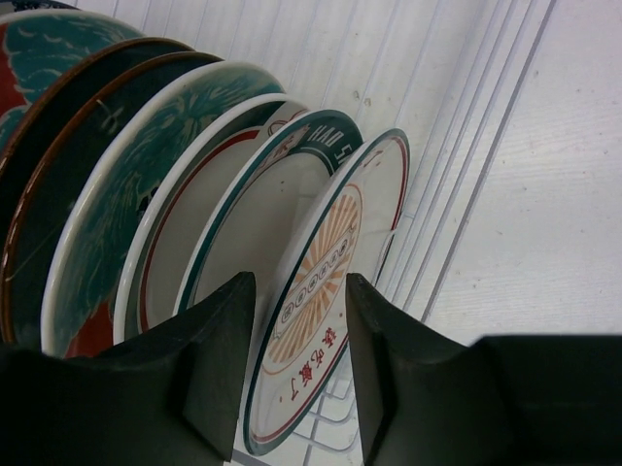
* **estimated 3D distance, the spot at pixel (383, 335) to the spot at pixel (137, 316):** 0.128 metres.
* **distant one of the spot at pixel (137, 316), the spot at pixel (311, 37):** The spot at pixel (311, 37).
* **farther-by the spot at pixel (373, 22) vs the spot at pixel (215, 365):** 0.223 metres.
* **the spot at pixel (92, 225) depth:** 0.141 metres.
